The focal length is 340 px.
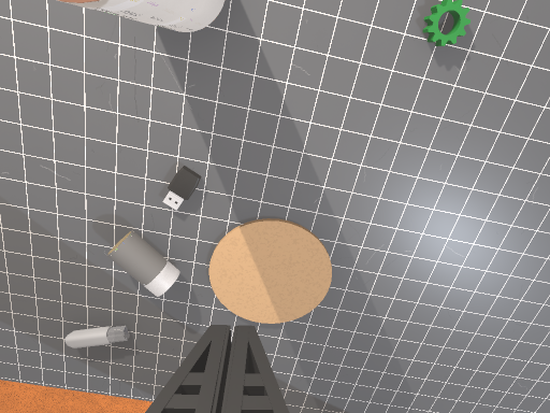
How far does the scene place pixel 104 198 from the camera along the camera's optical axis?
0.847 ft

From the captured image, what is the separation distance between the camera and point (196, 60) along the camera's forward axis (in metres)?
0.22

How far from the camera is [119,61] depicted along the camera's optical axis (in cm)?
21.9

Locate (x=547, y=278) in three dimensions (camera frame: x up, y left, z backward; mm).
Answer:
(-60, -230, -287)

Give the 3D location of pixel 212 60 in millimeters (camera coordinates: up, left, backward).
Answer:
(94, 41, -219)

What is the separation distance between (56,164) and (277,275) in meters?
0.19

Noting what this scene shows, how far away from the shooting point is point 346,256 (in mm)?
279

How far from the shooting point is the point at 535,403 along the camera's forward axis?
0.35 m

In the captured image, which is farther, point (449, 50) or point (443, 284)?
point (443, 284)

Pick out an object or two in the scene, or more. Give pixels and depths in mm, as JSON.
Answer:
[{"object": "gear", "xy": [457, 27], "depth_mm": 205}, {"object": "coaster", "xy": [270, 271], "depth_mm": 280}, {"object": "plug", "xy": [182, 187], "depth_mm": 247}, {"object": "battery", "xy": [144, 264], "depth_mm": 254}]

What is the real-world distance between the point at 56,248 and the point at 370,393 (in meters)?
0.32

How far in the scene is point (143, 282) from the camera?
25.9 cm

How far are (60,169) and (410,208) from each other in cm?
26.4

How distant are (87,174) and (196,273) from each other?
0.11 metres

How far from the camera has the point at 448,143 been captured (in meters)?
0.24

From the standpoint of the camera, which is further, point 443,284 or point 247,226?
point 443,284

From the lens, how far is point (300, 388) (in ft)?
1.12
